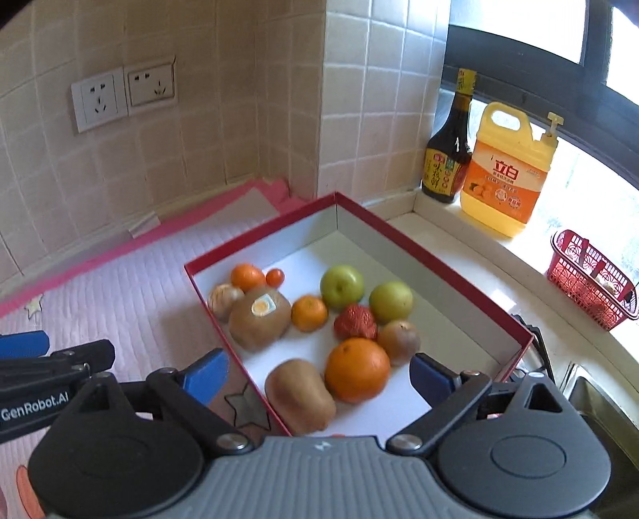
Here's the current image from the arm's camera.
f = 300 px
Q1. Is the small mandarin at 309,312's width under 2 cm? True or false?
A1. False

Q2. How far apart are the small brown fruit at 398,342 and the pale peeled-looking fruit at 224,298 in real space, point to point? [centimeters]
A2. Roughly 18.2 cm

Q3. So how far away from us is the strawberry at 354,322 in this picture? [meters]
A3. Roughly 0.282 m

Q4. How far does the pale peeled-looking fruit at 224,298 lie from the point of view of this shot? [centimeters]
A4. Roughly 30.6 cm

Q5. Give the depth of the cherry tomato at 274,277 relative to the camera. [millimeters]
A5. Roughly 354 mm

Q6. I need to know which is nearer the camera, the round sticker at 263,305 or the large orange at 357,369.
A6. The large orange

